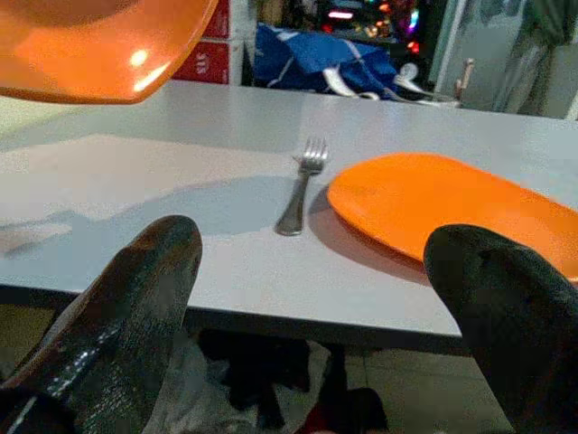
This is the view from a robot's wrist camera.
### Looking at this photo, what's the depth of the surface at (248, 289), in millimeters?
213 millimeters or so.

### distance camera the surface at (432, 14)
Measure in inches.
Looks like 47.8 inches.

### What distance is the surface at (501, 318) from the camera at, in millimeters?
73 millimeters, roughly.

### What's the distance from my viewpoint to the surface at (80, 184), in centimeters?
Maybe 31.5 centimeters.

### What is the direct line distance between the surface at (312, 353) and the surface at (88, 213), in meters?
Around 0.583 meters, point to point.

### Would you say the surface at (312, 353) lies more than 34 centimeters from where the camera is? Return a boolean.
true

